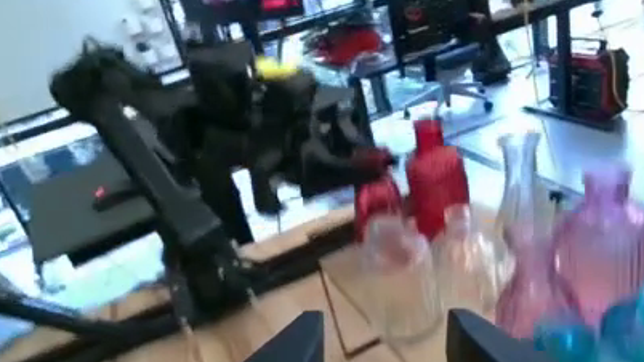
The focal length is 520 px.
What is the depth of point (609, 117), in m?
3.102
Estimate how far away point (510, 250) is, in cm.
34.6
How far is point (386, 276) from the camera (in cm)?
40.1
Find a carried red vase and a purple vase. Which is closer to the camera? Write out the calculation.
Carried red vase: at (436, 175), depth: about 51.2 cm
Purple vase: at (604, 233), depth: about 33.7 cm
Compare the depths: 33.7 < 51.2
Closer to the camera: purple vase
